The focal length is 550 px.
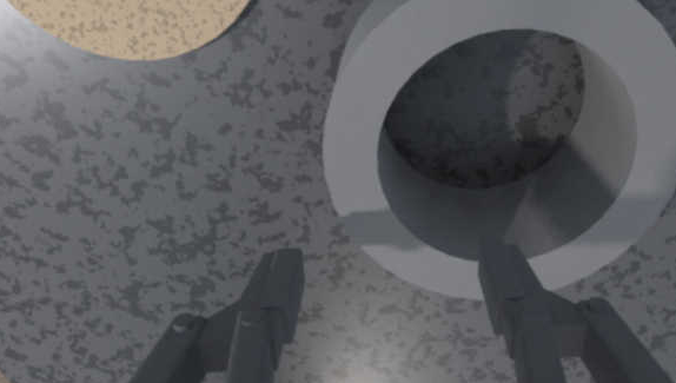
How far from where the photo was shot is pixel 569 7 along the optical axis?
5.19 inches

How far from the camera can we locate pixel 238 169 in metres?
0.220

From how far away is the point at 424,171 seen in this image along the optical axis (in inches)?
8.39

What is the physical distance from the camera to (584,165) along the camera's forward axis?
182 mm

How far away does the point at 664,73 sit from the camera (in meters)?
0.138

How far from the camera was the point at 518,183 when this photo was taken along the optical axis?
0.209 metres

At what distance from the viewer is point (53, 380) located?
0.288 meters
